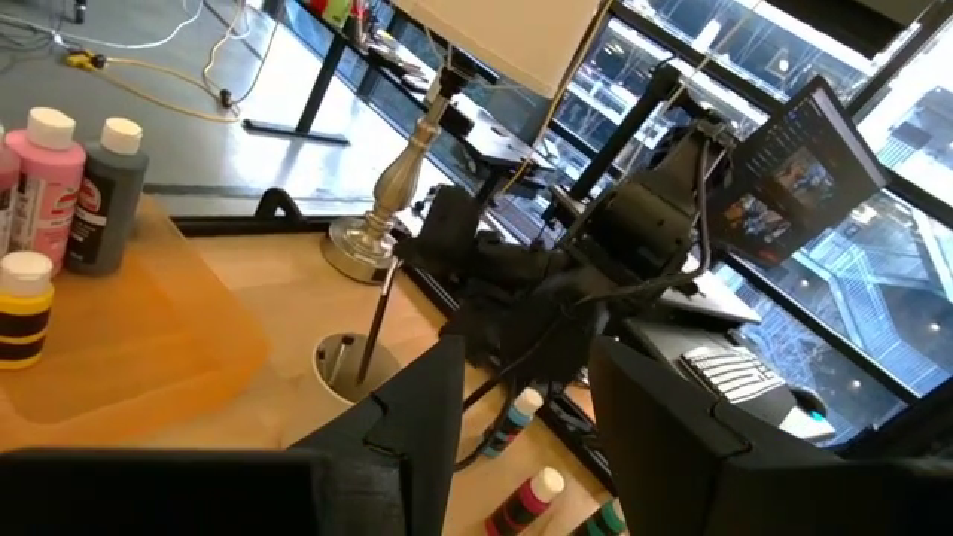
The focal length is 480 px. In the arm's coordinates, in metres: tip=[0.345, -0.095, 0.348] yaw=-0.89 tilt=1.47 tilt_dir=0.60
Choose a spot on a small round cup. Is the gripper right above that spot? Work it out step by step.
Small round cup: pixel (340, 362)
Spot straight below the gripper: below the image
Gap right in the image ≈ 0.005 m
Gap up in the image ≈ 0.266 m
Image right, in the arm's axes = (cos(yaw), sin(yaw)) = (cos(-0.89), sin(-0.89)) = (0.629, -0.777)
Image up, in the arm's axes = (-sin(yaw), cos(yaw)) = (0.777, 0.629)
Move = gap right · image right + gap up · image up = 0.005 · (0.629, -0.777) + 0.266 · (0.777, 0.629) = (0.210, 0.163) m
New position = tip + move = (0.345, -0.095) + (0.210, 0.163) = (0.555, 0.068) m
Distance to move = √(0.210² + 0.163²) = 0.266 m
Lined up (within 0.02 m)? 0.266 ≥ 0.02, so no
